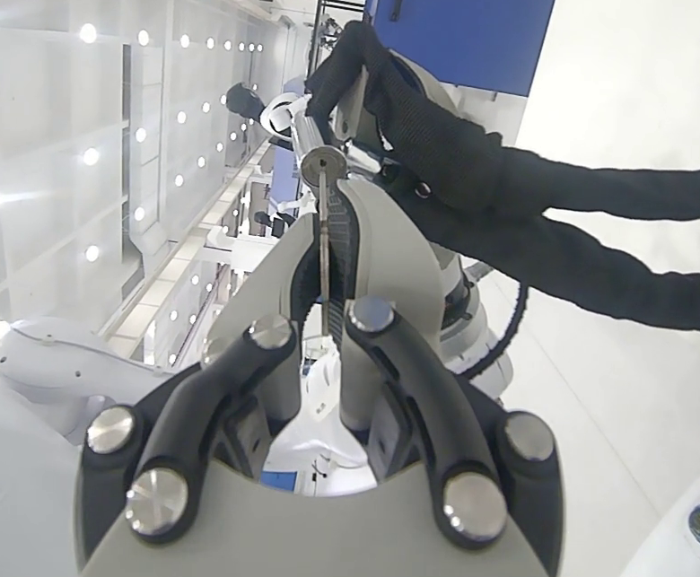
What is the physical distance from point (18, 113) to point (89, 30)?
1.276 m

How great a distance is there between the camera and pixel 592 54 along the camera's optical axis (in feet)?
1.647

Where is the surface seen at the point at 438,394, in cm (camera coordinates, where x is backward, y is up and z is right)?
(-8.0, -1.8, 1.6)

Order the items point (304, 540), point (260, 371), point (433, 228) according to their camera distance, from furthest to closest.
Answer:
point (433, 228) > point (260, 371) > point (304, 540)

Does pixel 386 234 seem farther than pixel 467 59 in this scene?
No

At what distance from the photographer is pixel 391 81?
162 millimetres

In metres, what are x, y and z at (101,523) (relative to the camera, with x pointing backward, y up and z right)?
(-0.064, -0.034, -0.036)

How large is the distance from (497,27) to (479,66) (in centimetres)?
10.5

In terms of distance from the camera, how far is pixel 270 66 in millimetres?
6204

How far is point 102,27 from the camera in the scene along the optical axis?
405.5 cm

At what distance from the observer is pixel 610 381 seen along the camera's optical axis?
104.9 cm

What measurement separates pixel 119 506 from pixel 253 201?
21.173 feet

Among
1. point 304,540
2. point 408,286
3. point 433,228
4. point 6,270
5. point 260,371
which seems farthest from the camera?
point 6,270

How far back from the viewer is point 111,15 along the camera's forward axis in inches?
162.93

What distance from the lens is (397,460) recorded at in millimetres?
86

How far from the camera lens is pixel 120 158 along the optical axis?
473.1 cm

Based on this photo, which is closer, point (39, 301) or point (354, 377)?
point (354, 377)

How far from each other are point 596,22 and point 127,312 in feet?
18.409

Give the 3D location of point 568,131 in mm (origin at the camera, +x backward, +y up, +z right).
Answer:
(-533, 192, 273)

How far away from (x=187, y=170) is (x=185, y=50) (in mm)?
1699

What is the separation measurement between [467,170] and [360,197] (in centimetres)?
6.8

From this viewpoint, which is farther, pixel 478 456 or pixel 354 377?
pixel 354 377

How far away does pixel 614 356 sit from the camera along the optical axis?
3.432 feet
